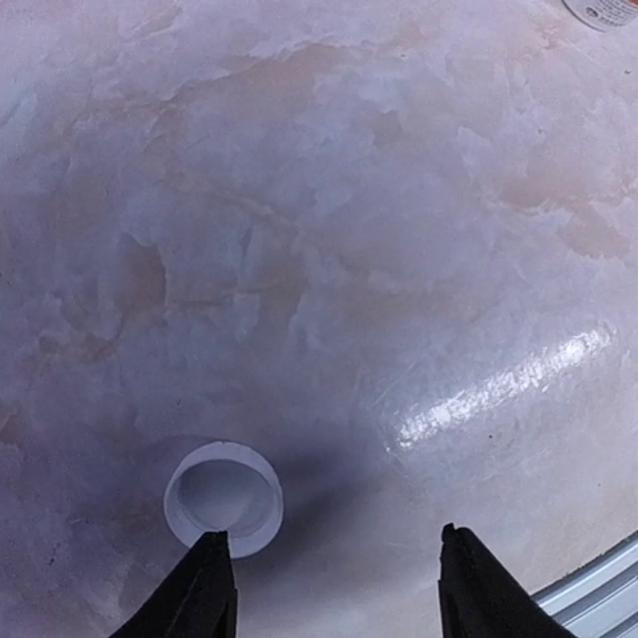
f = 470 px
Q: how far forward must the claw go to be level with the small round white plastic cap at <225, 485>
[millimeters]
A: around 26 mm
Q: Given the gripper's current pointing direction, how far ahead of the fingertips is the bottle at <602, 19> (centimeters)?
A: around 9.0 cm
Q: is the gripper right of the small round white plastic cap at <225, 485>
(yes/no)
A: yes
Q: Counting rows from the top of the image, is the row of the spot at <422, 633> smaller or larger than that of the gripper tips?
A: larger
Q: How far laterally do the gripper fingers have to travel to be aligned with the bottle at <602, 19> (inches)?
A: right 3.7 in
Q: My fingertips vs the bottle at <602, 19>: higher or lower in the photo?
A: lower
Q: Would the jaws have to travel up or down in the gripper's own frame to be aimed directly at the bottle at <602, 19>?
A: up
